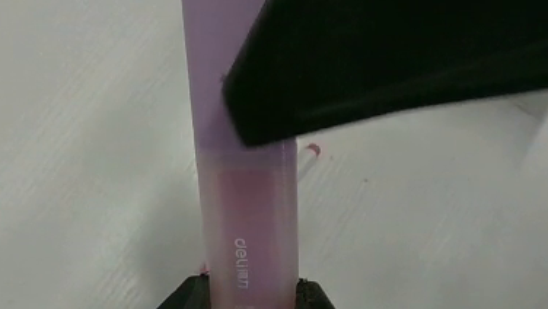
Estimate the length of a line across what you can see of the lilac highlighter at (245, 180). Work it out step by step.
Physical size ≈ 2.2 cm
Opposite edges: (200, 183), (295, 177)
Size in the image = sqrt((295 - 200)^2 + (183 - 177)^2) = 95 px
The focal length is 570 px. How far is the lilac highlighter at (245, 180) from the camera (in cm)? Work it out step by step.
Distance from the camera = focal length * physical size / size in the image = 570 * 2.2 / 95 = 13.2 cm
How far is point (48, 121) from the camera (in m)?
0.373
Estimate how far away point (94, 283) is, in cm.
36.2
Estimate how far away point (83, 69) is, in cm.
38.4
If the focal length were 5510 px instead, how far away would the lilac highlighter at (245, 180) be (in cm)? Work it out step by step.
Distance from the camera = focal length * physical size / size in the image = 5510 * 2.2 / 95 = 127.6 cm
